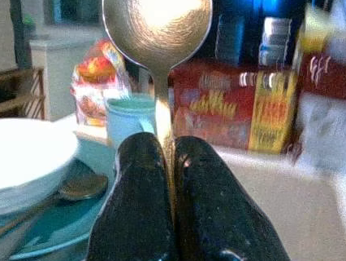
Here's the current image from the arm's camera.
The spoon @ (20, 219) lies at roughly 25.1 cm from the camera.
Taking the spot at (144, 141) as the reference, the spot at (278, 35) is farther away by 54.1 cm.
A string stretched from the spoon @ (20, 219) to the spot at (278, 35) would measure 55.3 cm.
